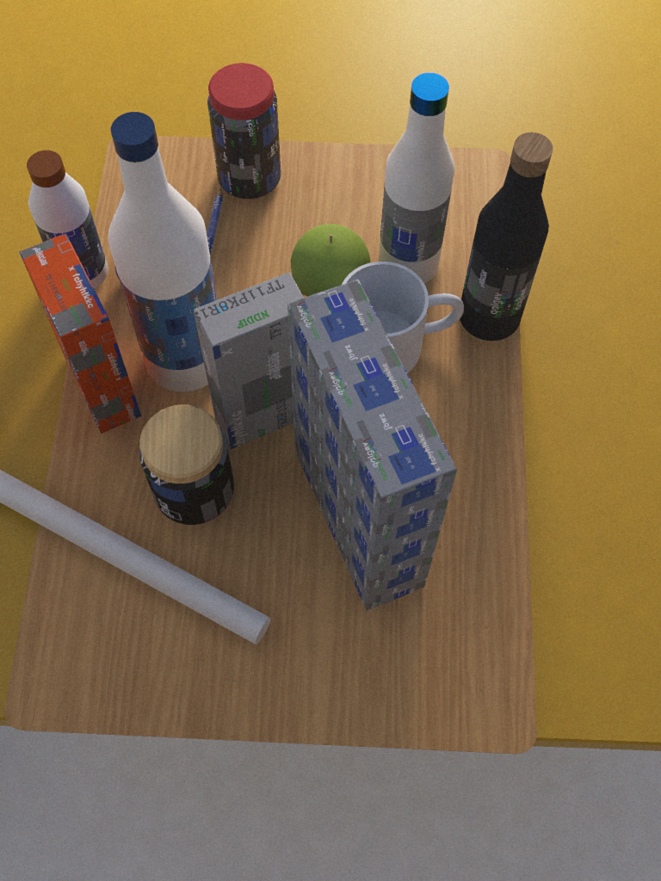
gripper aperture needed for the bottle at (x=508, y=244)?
Probably around 6 cm.
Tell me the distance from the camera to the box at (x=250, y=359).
That's 82 cm.
